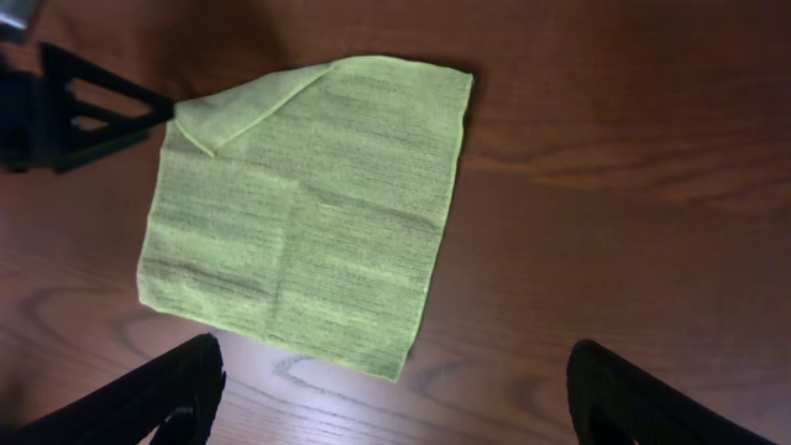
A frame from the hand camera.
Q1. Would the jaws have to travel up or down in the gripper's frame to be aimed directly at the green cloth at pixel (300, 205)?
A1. down

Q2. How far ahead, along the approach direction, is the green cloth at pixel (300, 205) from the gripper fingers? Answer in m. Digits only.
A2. 0.30

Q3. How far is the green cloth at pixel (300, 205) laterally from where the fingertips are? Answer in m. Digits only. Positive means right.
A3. -0.09

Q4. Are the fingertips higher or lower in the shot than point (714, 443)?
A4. higher

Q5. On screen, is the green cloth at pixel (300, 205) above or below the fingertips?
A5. above

